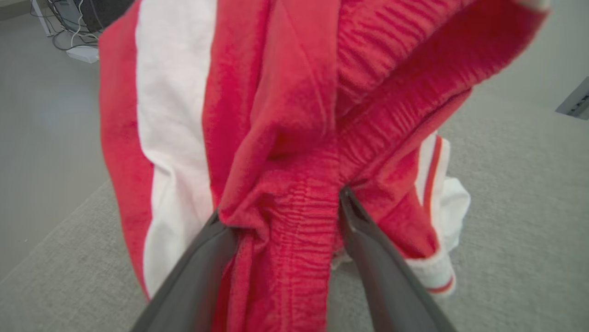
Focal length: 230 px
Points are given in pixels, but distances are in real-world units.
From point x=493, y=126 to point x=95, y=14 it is 1981 millimetres.
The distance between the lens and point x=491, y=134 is 195 millimetres.
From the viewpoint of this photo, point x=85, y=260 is 129 millimetres away.
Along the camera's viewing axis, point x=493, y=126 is 205 millimetres out.
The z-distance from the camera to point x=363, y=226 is 79 millimetres.
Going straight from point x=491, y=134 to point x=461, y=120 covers 28 millimetres.
